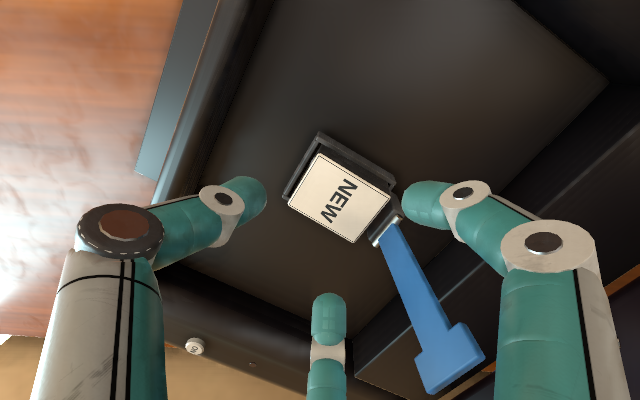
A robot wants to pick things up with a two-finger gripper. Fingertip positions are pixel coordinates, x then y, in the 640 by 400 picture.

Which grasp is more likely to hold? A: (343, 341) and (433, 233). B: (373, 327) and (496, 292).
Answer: B

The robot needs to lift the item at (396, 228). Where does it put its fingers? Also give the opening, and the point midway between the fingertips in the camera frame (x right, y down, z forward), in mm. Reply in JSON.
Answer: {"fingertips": [[383, 354], [467, 245]], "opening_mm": 74, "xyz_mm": [46, 49, 131]}

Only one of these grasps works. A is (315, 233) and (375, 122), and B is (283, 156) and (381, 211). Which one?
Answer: A

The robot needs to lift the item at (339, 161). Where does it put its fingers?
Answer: [[315, 224], [369, 132]]

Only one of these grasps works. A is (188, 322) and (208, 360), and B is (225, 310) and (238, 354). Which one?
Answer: A

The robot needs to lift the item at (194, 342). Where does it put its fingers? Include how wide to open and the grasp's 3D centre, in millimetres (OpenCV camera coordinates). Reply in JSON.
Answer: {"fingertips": [[174, 334], [218, 350]], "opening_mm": 37, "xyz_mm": [-100, 115, 231]}

